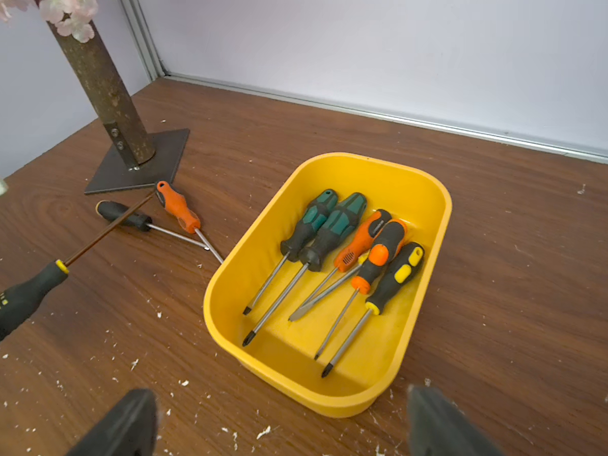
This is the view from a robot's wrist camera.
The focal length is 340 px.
**In an unmirrored copy of the camera image, which side of the orange-handled screwdriver at (x=171, y=200) would the black-and-yellow screwdriver at (x=409, y=259) appear on: right or left?**
Right.

**If the black-and-yellow screwdriver at (x=409, y=259) drifted to the right in the image and the orange-handled screwdriver at (x=171, y=200) didn't move, would the two get closer horizontally?**
No.

